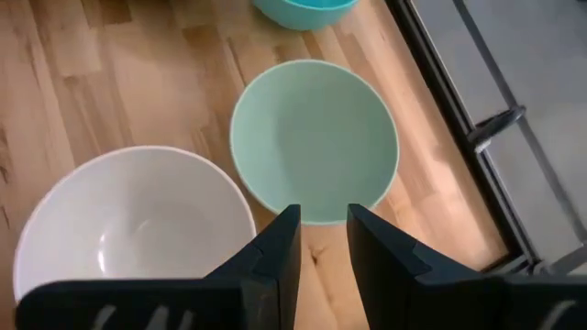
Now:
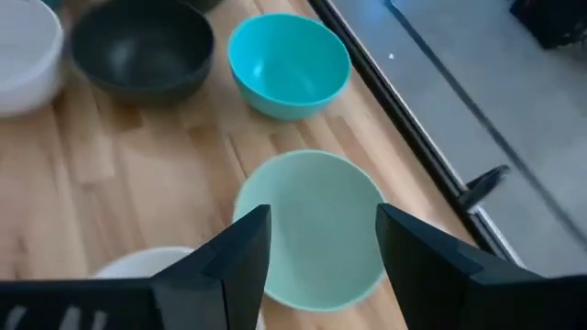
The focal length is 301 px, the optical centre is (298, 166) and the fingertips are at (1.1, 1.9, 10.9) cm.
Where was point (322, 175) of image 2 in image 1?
[328, 90]
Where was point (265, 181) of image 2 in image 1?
[266, 90]
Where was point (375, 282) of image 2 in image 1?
[374, 202]
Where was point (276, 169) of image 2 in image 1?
[279, 77]
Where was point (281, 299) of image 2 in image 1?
[269, 206]
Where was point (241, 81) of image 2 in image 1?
out of view
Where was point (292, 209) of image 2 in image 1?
[292, 124]
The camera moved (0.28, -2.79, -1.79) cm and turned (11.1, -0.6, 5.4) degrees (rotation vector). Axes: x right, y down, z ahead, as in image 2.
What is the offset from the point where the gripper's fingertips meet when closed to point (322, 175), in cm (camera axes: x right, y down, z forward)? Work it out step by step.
Match in image 1: (328, 90)
Lens distortion: small
Without the rotation = (328, 90) rotated by (-11.1, 0.6, -5.4) degrees = (326, 147)
Parallax in y = 147 - 175 = -28 px
Pixels from centre = 147 - 166 = -19 px
Depth = (focal length * move down - pixels from centre * move ahead) / parallax = (301 * (-2.79) - (-19) * (-1.79)) / (-28) = (-839.79 - 34.01) / (-28) = -873.8 / (-28) = 31.2 cm
Right of the camera = (x - centre x) * depth / focal length = (322 - 298) * 31.2 / 301 = 2.5 cm
Down from the camera = (y - centre y) * depth / focal length = (175 - 166) * 31.2 / 301 = 0.9 cm
Offset = (right, down, depth) - fingertips = (2.5, 0.9, 31.2) - (1.1, 1.9, 10.9) = (1.4, -1.0, 20.3) cm
Would closing now pinch that exact spot? no
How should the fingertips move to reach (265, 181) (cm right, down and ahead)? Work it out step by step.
Match in image 1: (266, 90)
Lens distortion: small
Without the rotation = (266, 90) rotated by (-11.1, 0.6, -5.4) degrees = (266, 153)
Parallax in y = 153 - 181 = -28 px
Pixels from centre = 153 - 166 = -13 px
Depth = (focal length * move down - pixels from centre * move ahead) / parallax = (301 * (-2.79) - (-13) * (-1.79)) / (-28) = (-839.79 - 23.27) / (-28) = -863.06 / (-28) = 30.8 cm
Right of the camera = (x - centre x) * depth / focal length = (265 - 298) * 30.8 / 301 = -3.4 cm
Down from the camera = (y - centre y) * depth / focal length = (181 - 166) * 30.8 / 301 = 1.5 cm
Offset = (right, down, depth) - fingertips = (-3.4, 1.5, 30.8) - (1.1, 1.9, 10.9) = (-4.5, -0.4, 19.9) cm
Would closing now pinch that exact spot? no
